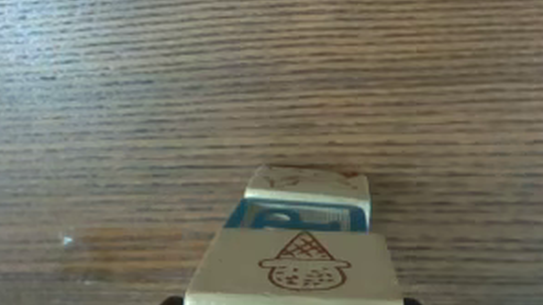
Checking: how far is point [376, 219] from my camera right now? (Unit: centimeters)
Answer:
That's 17 centimeters.
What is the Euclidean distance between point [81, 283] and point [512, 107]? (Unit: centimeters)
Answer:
Straight line: 14 centimeters.
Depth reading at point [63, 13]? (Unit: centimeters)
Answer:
Maybe 17 centimeters.
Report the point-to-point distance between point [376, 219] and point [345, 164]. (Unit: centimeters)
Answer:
They're about 2 centimeters apart.
